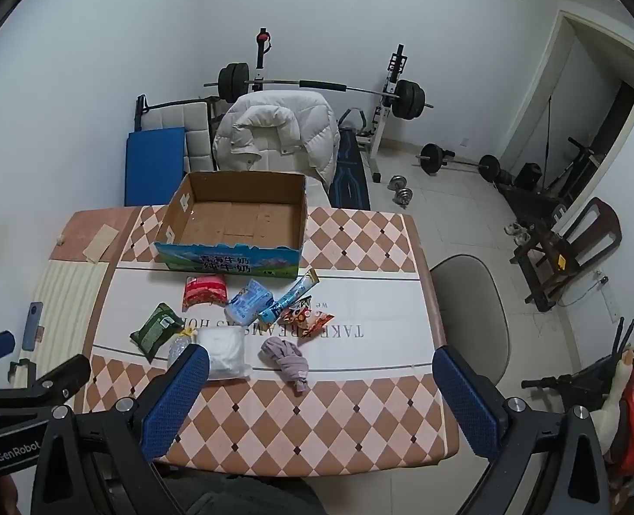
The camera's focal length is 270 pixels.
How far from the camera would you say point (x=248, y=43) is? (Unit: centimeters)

About 143.8 centimeters

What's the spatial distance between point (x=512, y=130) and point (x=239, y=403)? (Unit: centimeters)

About 299.5 centimeters

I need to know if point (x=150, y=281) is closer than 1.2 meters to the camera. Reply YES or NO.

YES

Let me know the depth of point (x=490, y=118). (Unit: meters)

About 1.904 meters

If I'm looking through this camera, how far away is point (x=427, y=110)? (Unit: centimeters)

About 194.3 centimeters

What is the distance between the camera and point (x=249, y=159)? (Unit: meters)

About 1.135 meters

